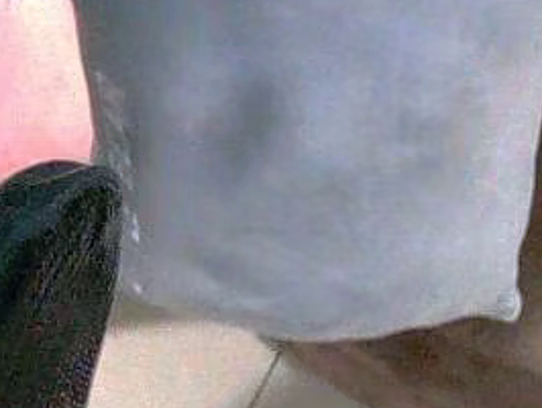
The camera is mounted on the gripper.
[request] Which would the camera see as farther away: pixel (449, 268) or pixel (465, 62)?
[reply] pixel (449, 268)
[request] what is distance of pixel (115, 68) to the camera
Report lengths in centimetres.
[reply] 35.9
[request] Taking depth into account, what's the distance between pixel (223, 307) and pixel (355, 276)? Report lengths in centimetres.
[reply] 7.4
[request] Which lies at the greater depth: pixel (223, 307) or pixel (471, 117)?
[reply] pixel (223, 307)
